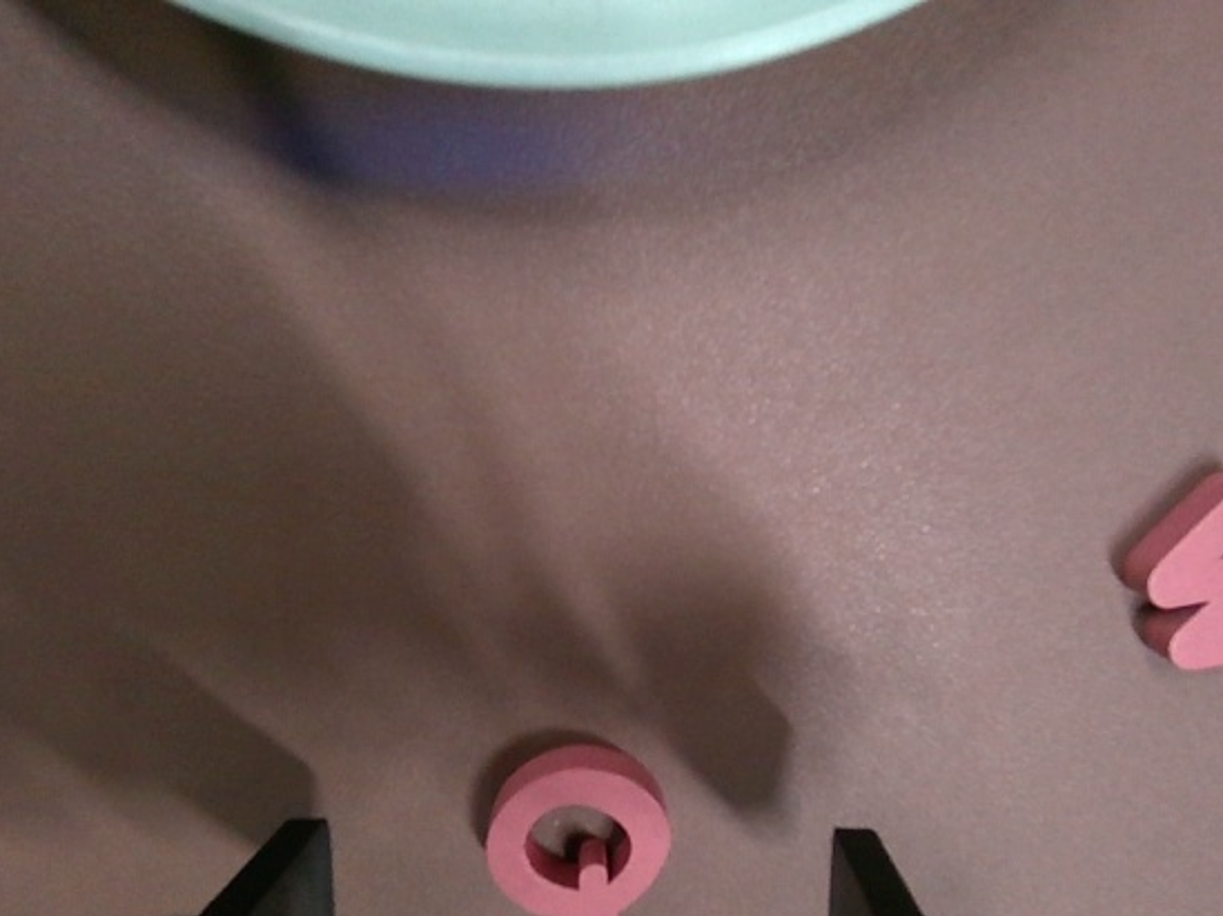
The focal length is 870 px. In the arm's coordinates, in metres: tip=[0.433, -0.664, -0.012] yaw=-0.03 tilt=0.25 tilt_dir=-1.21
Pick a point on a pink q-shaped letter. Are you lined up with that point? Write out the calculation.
Pink q-shaped letter: pixel (580, 836)
Where the gripper would land: (583, 870)
Offset right in the picture: about 0.000 m
Offset up in the picture: about 0.011 m
Picture right, in the arm's axes = (cos(yaw), sin(yaw)) = (cos(-0.03), sin(-0.03)) = (1.000, -0.030)
Picture up, in the arm's axes = (-sin(yaw), cos(yaw)) = (0.030, 1.000)
Move = offset right * picture right + offset up * picture up = 0.000 * (1.000, -0.030) + 0.011 * (0.030, 1.000) = (0.000, 0.011) m
Goal = tip + move = (0.433, -0.664) + (0.000, 0.011) = (0.433, -0.653) m
Distance to move = sqrt(0.000^2 + 0.011^2) = 0.011 m
Lined up (within 0.02 m)? 0.011 < 0.02, so yes
